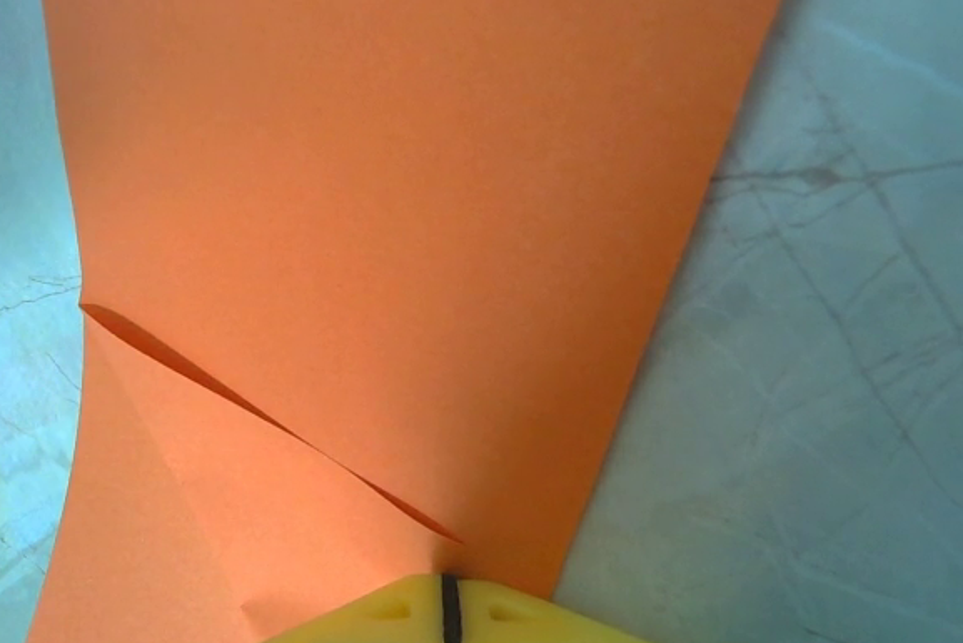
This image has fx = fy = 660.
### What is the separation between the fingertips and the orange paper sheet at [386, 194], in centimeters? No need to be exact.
about 6cm

